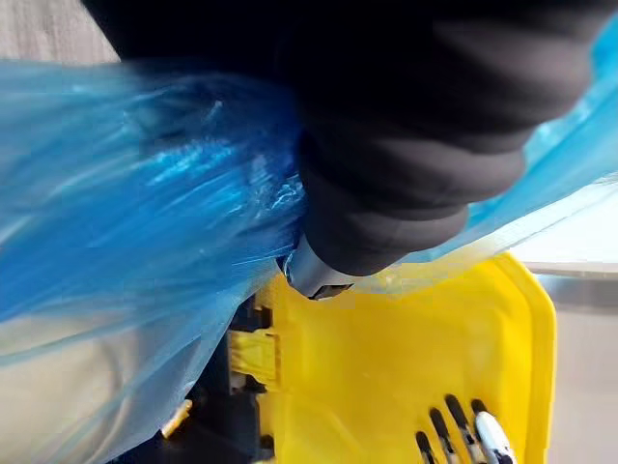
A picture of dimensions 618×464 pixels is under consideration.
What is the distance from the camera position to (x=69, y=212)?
0.376 feet

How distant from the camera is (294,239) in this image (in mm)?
104

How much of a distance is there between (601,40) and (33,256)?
8.22 inches

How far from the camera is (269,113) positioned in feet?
0.28

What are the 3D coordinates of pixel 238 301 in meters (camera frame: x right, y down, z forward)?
(-0.039, 0.031, 0.148)

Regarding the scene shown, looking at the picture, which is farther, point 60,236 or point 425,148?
point 60,236

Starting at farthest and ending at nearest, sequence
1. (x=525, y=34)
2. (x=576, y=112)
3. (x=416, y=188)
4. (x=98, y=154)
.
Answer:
(x=576, y=112) > (x=98, y=154) > (x=416, y=188) > (x=525, y=34)

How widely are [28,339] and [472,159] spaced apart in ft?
0.61

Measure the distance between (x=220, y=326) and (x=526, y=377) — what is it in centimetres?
22.3

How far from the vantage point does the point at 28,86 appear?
79 mm

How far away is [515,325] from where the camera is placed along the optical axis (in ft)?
0.71

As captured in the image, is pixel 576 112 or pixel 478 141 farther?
pixel 576 112

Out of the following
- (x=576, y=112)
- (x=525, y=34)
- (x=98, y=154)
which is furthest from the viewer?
(x=576, y=112)

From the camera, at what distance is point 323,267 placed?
9.8 centimetres

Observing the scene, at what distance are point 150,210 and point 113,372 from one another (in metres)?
0.14

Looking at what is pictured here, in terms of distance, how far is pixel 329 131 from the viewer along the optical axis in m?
0.07

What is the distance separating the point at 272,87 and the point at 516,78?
0.194 ft

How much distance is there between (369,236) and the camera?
0.274 feet

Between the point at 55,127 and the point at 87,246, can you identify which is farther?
the point at 87,246

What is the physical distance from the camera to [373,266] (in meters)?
0.10

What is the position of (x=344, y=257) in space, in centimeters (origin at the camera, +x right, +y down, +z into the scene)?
(0.9, 0.6, 9.4)

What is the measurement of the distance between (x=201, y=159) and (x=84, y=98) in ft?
0.11

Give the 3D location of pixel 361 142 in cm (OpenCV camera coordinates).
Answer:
(1.0, -2.2, 6.7)
